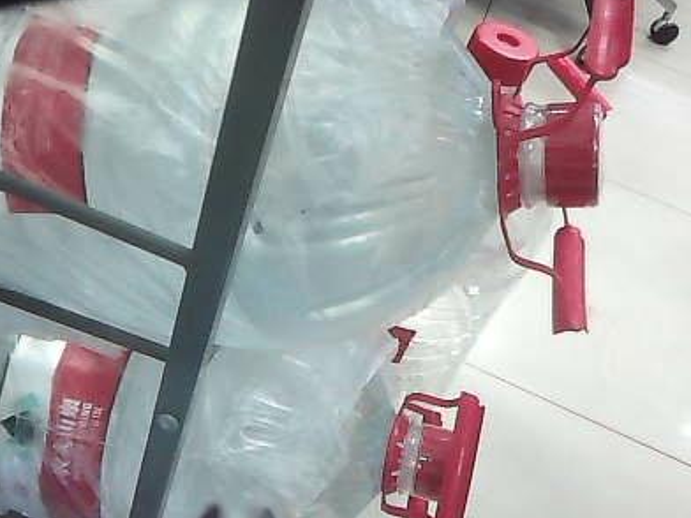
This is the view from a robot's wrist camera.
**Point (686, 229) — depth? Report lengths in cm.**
130.6 centimetres

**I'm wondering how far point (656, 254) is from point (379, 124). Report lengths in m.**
0.970 metres

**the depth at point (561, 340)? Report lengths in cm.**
107.1 centimetres

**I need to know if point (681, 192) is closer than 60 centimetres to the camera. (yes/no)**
no

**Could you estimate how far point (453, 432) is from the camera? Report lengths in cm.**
59.1 centimetres

